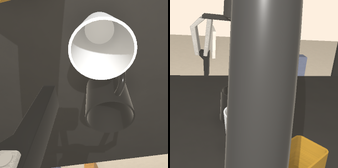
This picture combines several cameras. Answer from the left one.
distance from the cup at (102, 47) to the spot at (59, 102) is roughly 17 cm
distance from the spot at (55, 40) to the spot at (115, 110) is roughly 18 cm
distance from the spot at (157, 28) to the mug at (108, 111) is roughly 18 cm
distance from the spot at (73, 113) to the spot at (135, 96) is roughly 15 cm
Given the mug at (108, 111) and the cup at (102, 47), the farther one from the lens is the mug.
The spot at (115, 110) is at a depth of 29 cm.
